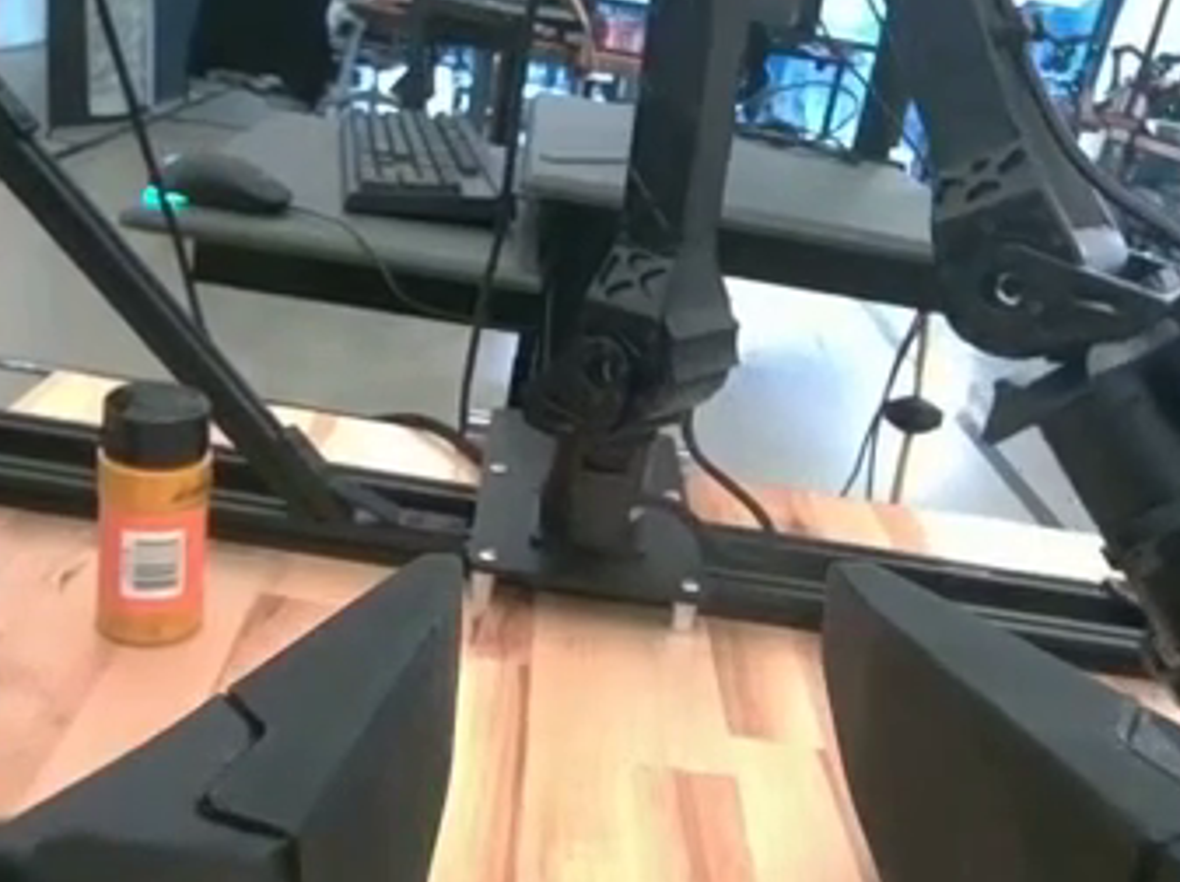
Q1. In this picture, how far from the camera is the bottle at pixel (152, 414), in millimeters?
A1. approximately 478mm

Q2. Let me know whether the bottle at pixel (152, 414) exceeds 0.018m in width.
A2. yes

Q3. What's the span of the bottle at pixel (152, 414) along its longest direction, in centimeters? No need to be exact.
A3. approximately 12cm

